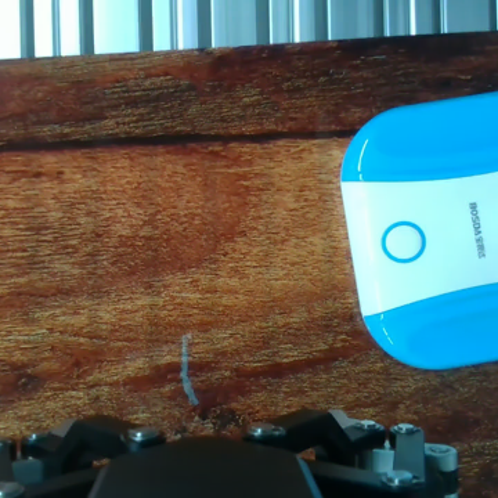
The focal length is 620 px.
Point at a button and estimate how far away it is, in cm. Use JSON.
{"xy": [401, 237], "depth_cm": 39.8}
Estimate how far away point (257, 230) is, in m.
0.428
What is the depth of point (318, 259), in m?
0.429
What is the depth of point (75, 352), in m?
0.424
